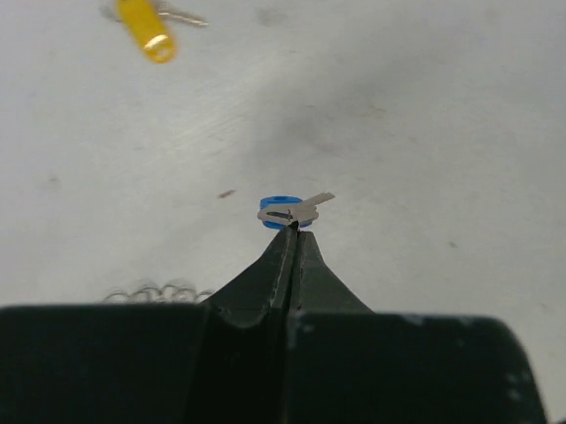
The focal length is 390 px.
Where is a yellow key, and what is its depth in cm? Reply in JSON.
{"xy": [138, 13], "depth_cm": 25.1}
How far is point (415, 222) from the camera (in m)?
0.31
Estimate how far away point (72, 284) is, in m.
0.29
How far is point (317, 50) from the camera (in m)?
0.27
